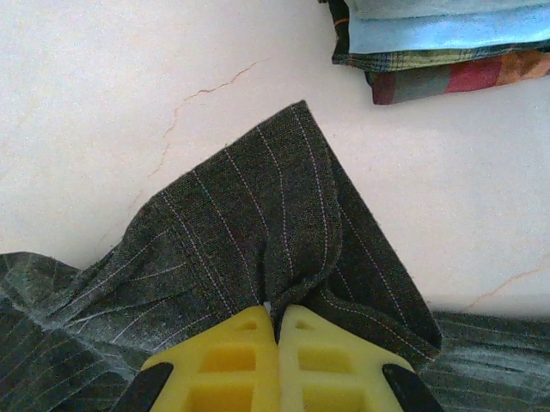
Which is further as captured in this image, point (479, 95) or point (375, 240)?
point (479, 95)

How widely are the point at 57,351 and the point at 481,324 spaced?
310 mm

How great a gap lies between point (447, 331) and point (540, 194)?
0.119 metres

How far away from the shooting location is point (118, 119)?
0.868 feet

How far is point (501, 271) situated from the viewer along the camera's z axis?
0.245m

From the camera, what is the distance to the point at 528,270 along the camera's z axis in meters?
0.243

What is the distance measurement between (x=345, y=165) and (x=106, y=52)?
0.674 feet

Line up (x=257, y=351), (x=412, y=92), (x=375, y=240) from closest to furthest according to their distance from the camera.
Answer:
(x=257, y=351) < (x=375, y=240) < (x=412, y=92)

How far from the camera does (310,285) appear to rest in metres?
0.096

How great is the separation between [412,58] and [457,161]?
0.272ft

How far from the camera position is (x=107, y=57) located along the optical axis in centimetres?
26.3

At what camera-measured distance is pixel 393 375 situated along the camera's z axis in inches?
2.35

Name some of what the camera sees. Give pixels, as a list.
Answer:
- sleeve (275, 215)

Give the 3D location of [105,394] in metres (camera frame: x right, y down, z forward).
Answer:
(-0.128, 0.144, 0.255)

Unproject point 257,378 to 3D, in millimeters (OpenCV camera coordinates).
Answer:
(-3, 31, 59)

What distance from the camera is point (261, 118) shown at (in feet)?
0.834

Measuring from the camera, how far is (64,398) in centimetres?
25.0

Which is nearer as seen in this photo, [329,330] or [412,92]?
[329,330]
